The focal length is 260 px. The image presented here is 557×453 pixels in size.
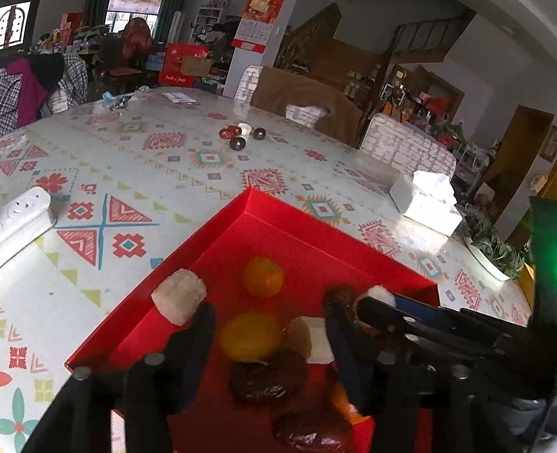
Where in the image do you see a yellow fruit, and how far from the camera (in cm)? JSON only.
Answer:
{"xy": [250, 336], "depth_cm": 14.2}

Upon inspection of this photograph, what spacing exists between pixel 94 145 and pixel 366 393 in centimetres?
43.4

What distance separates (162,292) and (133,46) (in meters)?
3.561

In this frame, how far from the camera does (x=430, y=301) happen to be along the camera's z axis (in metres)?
0.231

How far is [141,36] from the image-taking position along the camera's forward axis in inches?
87.47

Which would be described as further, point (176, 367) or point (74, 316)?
point (74, 316)

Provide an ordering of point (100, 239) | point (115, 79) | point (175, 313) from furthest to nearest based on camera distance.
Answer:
point (115, 79) > point (100, 239) > point (175, 313)

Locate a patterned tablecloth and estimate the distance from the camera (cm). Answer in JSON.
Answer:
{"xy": [147, 167], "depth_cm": 30.6}

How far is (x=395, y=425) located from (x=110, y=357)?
0.520ft

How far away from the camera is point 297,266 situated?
244 mm

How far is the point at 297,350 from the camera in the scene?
0.515ft

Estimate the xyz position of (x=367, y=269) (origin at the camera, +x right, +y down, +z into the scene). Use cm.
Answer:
(9.5, 4.5, 26.3)

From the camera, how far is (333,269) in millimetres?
258

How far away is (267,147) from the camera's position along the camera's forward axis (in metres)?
0.475

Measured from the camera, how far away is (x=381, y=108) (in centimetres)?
229.8

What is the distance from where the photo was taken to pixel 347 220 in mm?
353

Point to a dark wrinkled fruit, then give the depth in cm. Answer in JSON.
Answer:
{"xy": [267, 376], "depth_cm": 13.0}

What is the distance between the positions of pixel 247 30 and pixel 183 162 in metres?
2.485

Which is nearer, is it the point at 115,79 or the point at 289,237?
the point at 289,237

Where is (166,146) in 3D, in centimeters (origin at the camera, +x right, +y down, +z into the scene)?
(-17.5, -12.8, 36.7)
